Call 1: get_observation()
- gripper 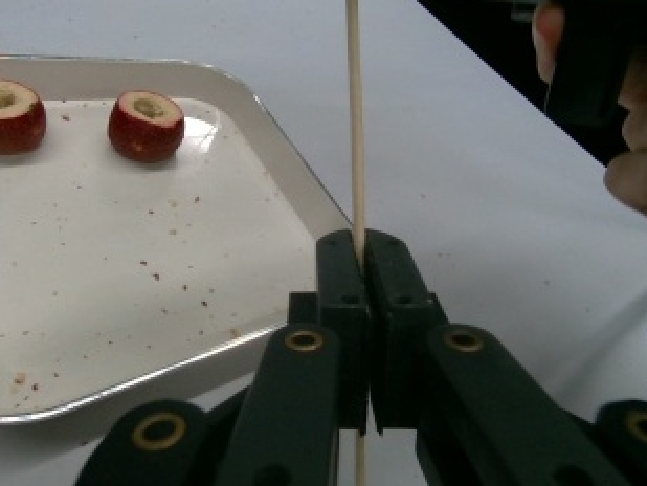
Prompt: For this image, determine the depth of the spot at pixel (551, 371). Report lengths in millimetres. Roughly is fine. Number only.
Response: 215

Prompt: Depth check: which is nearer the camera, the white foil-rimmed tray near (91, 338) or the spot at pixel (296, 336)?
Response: spot at pixel (296, 336)

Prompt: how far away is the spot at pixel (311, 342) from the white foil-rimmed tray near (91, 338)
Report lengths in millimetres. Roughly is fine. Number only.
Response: 100

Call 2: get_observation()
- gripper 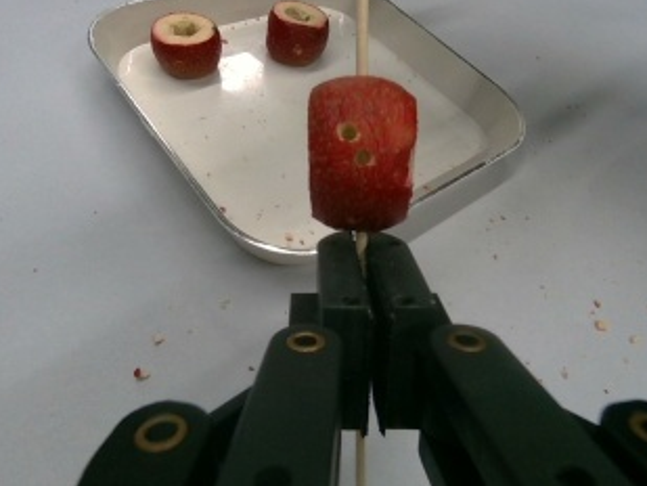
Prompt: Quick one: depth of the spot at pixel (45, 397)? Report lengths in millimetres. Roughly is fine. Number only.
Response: 118

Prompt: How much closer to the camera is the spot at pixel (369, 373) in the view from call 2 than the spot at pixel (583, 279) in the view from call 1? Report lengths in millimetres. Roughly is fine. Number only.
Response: 200

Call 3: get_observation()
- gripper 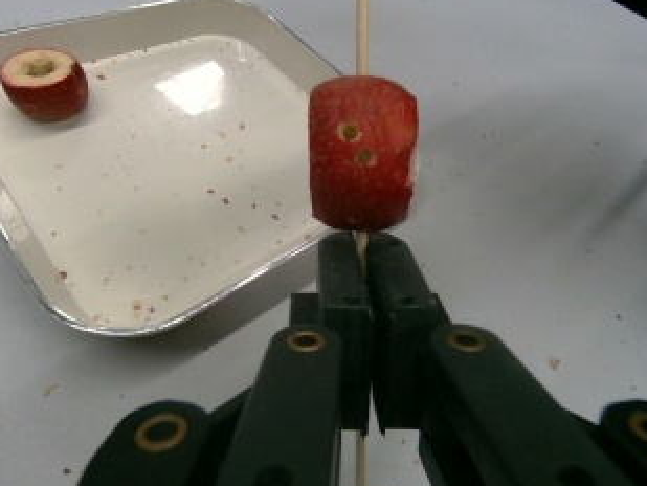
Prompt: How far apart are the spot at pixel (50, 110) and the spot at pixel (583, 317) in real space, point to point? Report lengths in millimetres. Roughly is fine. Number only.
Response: 221

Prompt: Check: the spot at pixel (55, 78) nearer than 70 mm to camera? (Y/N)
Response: N

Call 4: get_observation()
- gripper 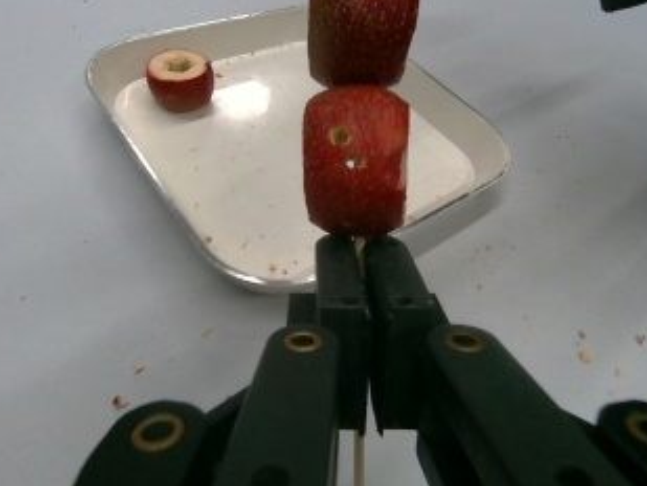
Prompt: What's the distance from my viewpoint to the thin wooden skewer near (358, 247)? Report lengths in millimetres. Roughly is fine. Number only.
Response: 94

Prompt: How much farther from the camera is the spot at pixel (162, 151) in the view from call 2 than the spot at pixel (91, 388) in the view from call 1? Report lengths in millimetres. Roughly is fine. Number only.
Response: 45

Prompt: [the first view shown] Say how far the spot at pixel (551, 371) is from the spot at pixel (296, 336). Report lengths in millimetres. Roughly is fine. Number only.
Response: 188

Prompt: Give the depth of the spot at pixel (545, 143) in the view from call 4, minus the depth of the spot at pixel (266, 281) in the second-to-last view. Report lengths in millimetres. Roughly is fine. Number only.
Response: 90

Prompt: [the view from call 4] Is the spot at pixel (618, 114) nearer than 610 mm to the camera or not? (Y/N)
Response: Y

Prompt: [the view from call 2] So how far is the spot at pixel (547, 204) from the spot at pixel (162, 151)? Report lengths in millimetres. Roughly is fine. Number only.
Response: 165

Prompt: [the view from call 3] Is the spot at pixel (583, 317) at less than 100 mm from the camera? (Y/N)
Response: N

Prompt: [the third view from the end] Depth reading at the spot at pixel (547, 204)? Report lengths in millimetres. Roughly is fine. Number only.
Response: 203

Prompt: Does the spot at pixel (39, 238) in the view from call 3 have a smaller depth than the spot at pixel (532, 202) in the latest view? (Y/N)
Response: Y

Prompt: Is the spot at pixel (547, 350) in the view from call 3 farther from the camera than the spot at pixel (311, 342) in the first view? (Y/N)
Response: Y

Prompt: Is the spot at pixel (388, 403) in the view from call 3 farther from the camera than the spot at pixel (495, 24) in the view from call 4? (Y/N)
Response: N

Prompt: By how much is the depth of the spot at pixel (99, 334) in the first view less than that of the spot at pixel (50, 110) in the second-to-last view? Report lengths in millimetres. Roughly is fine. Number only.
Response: 28

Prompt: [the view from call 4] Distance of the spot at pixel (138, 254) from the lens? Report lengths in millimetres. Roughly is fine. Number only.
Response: 160

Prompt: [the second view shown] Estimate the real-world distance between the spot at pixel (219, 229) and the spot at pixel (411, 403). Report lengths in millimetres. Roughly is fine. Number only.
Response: 105

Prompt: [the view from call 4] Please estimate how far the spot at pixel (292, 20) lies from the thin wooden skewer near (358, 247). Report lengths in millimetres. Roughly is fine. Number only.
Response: 204

